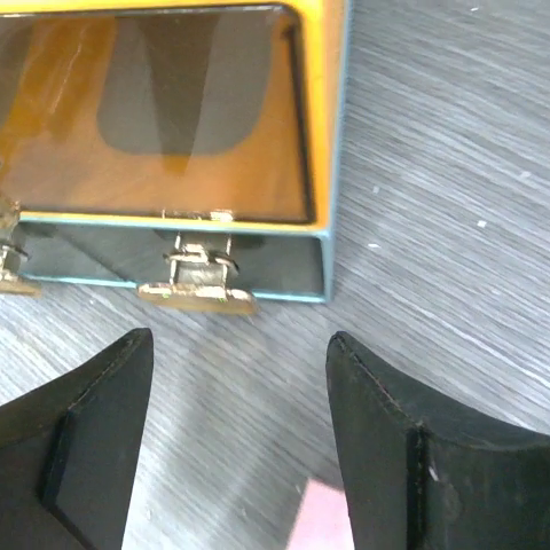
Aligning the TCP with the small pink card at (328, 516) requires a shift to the right.
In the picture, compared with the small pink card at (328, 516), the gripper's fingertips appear higher.
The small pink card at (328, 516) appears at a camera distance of 160 millimetres.
